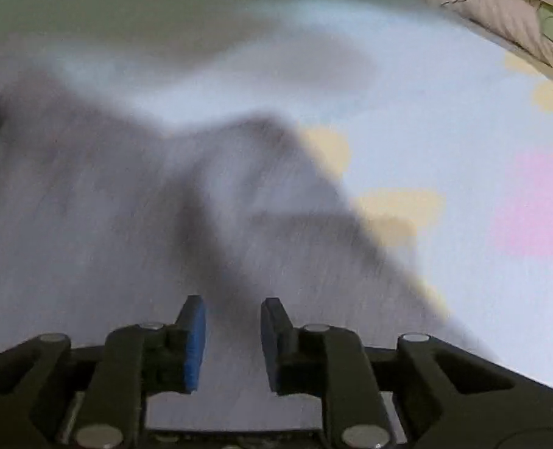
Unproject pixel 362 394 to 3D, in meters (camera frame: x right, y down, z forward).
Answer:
(0.015, 0.028, 0.071)

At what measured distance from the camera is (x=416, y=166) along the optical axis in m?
0.312

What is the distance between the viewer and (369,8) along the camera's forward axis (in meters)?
0.548

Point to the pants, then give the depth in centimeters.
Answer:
[77, 212], 21.9 centimeters

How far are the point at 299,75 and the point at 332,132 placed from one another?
0.091 meters

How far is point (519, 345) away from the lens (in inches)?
8.42

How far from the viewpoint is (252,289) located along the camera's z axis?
0.663 ft

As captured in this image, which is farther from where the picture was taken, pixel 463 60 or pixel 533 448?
pixel 463 60

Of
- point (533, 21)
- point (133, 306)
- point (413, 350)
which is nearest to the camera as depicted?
point (413, 350)

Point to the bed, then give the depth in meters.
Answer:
(497, 261), 0.255 meters

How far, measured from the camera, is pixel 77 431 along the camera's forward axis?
5.5cm

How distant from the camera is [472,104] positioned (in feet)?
1.284

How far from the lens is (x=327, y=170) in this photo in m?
0.294

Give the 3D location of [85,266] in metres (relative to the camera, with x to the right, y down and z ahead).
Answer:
(-0.090, 0.021, 0.200)

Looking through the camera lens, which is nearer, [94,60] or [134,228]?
[134,228]

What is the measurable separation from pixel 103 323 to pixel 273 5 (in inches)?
18.13

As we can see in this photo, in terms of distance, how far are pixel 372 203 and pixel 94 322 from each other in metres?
0.178

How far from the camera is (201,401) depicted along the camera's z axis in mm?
163

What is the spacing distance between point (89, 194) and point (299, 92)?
0.206m
